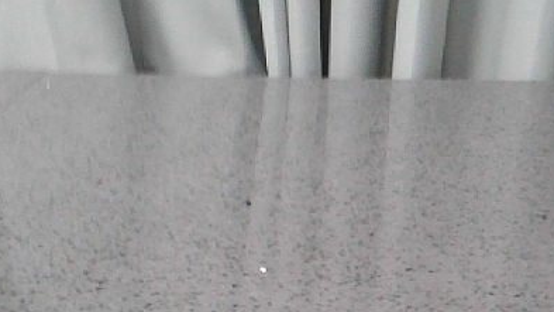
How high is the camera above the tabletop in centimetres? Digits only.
16.3
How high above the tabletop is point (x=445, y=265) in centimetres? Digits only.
0.0
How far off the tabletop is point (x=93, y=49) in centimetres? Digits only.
1.8
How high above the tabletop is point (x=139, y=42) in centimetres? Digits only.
1.6
